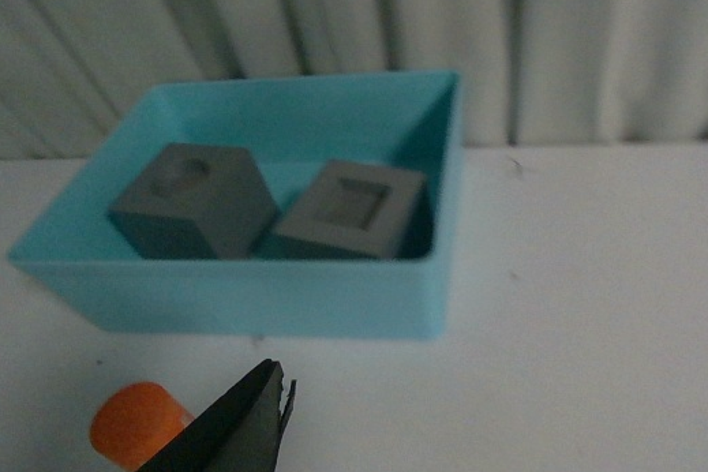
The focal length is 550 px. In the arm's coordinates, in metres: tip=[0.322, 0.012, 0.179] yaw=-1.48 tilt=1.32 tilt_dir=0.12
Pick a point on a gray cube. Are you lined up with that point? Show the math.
Gray cube: pixel (199, 202)
Going straight down, the gripper lands: below the image
Gap right in the image ≈ -0.218 m
Gap up in the image ≈ 0.275 m
Image right, in the arm's axes = (cos(yaw), sin(yaw)) = (cos(-1.48), sin(-1.48)) = (0.091, -0.996)
Image up, in the arm's axes = (-sin(yaw), cos(yaw)) = (0.996, 0.091)
Move = gap right × image right + gap up × image up = -0.218 × (0.091, -0.996) + 0.275 × (0.996, 0.091) = (0.254, 0.242) m
New position = tip + move = (0.322, 0.012) + (0.254, 0.242) = (0.576, 0.254) m
Distance to move = √(0.254² + 0.242²) = 0.351 m
Lined up (within 0.02 m)? 0.351 ≥ 0.02, so no
